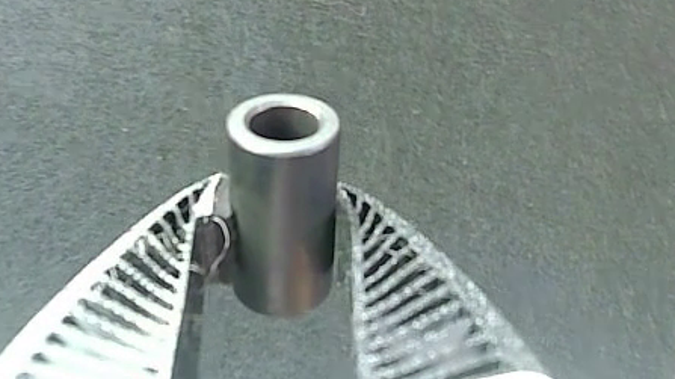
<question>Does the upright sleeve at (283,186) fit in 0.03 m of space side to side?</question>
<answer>Yes.</answer>
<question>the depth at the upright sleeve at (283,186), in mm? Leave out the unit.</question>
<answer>104</answer>
